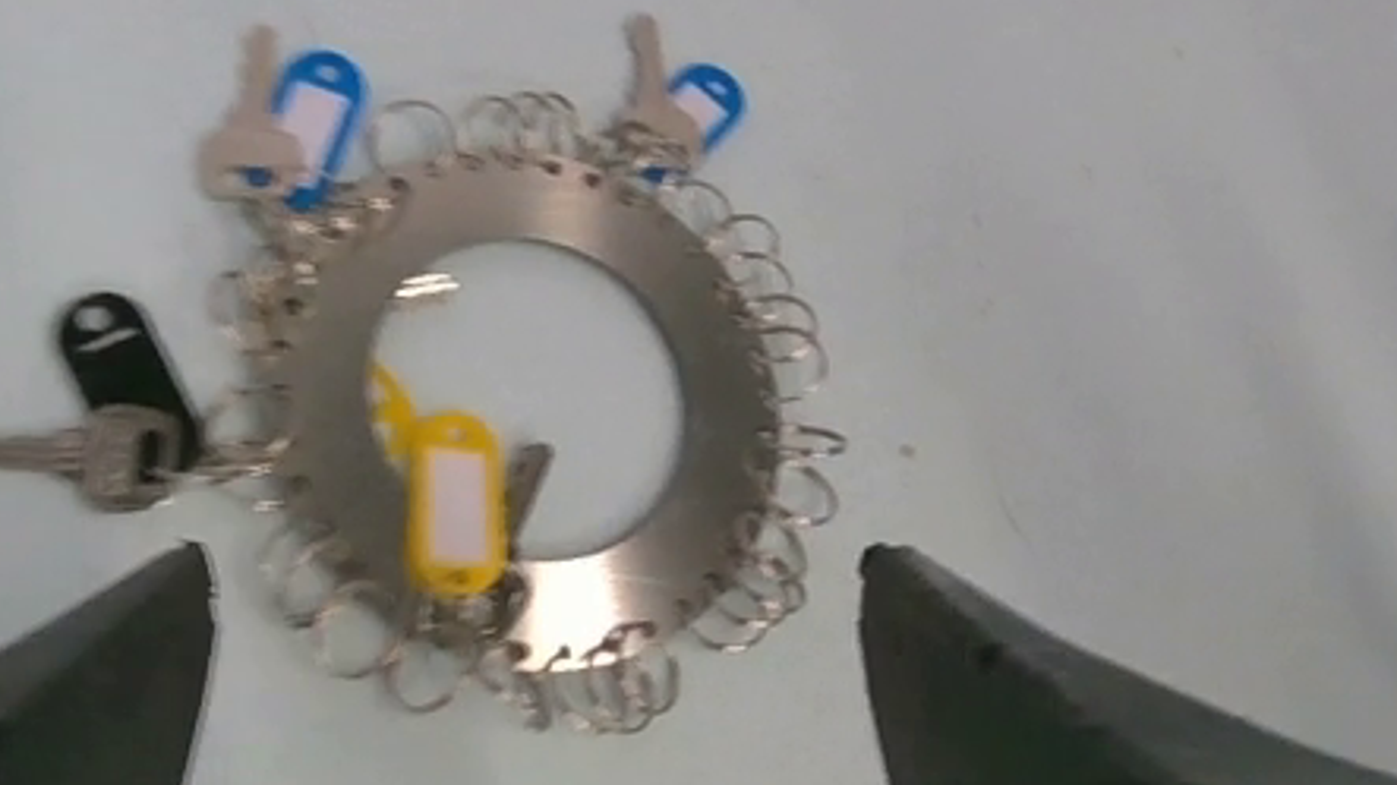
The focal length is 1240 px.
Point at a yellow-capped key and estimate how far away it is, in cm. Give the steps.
Location: (455, 455)
Opposite edges: (411, 502), (502, 502)
Size in the image = 502 - 411 = 91 px
Real size ≈ 2.3 cm
Distance = focal length × real size / size in the image = 1240 × 2.3 / 91 = 31.3 cm
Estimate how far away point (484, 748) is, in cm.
29.0
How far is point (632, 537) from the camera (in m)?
0.32
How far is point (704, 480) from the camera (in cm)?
33.0
